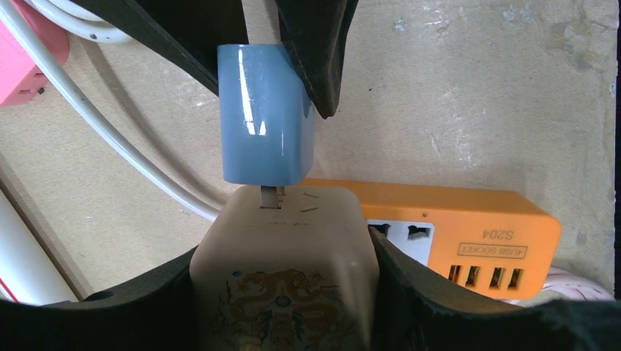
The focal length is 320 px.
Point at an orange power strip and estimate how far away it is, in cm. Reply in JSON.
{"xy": [477, 233], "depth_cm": 14.9}
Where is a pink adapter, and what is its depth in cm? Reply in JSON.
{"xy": [22, 77], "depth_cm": 14.1}
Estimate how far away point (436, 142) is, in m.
0.165
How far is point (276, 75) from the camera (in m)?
0.091
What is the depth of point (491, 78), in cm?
15.4
